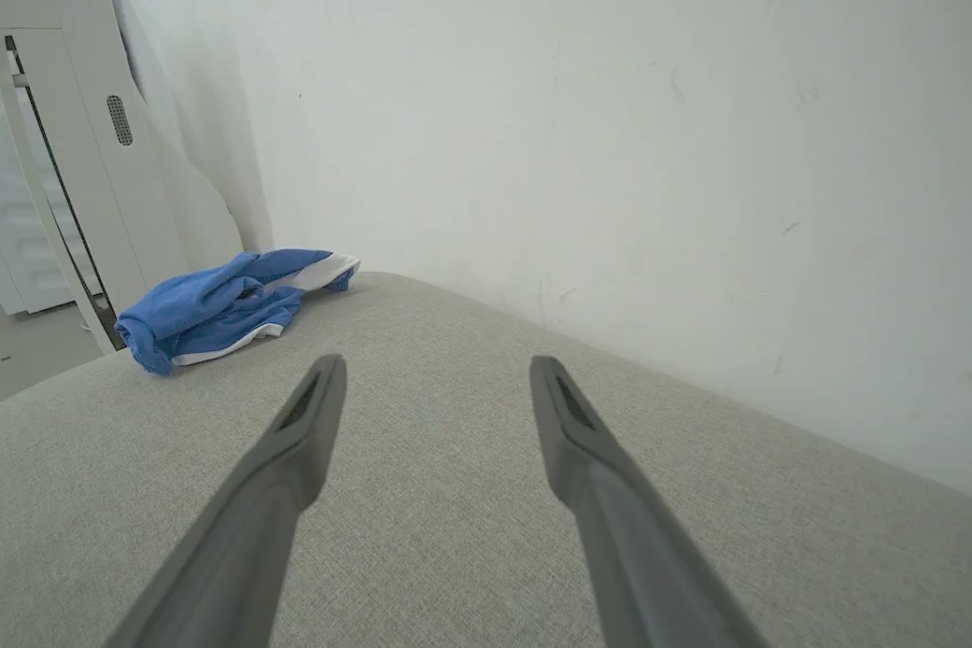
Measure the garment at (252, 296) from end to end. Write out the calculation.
Physical size ≈ 25.3 cm
Opposite edges: (125, 342), (356, 259)
Apparent size = sqrt((356 - 125)^2 + (342 - 259)^2) = 245 px
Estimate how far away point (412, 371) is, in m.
0.381
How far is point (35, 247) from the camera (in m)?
1.573
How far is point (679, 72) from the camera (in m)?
0.397
